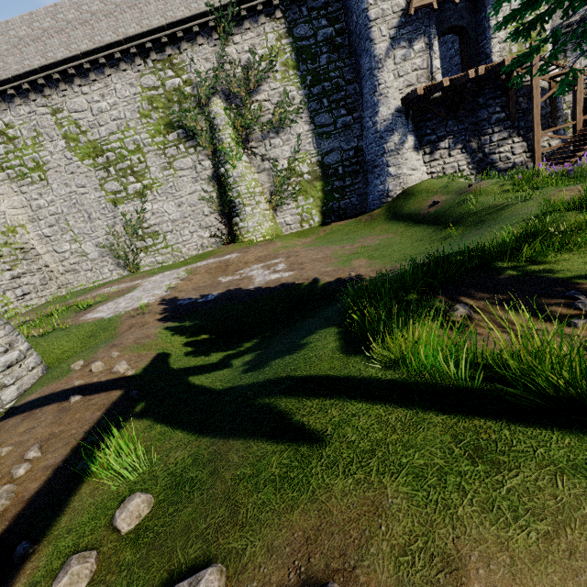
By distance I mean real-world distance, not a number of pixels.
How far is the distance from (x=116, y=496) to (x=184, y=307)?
8.15 meters

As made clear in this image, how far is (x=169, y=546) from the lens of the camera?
211cm

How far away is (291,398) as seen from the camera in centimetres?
311

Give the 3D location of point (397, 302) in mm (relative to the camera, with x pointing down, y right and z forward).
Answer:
(152, 1812, 5109)

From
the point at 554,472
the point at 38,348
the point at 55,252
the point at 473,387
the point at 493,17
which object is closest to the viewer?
the point at 554,472

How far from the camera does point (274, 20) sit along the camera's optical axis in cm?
1788

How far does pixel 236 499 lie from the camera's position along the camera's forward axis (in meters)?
2.19

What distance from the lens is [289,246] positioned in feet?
57.6

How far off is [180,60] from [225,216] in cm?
967

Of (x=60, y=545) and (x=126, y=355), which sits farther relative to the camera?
(x=126, y=355)

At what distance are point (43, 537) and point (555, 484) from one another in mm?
4049

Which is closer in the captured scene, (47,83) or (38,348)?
(38,348)

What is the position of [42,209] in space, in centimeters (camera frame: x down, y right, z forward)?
(-583, -1741, 2038)

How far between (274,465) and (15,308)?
2238 centimetres

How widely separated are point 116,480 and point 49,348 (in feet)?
30.3

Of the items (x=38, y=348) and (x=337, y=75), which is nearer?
(x=38, y=348)

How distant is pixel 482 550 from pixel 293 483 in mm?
1133

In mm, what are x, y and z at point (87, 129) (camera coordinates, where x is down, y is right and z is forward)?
(-10642, -13384, 19078)

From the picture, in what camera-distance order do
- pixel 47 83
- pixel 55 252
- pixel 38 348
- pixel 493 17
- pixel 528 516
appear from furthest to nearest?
pixel 55 252 > pixel 47 83 > pixel 493 17 > pixel 38 348 > pixel 528 516

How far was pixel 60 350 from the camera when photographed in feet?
31.9

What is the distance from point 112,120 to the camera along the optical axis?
62.3 ft

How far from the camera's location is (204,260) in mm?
18672

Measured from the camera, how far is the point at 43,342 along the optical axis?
33.6ft
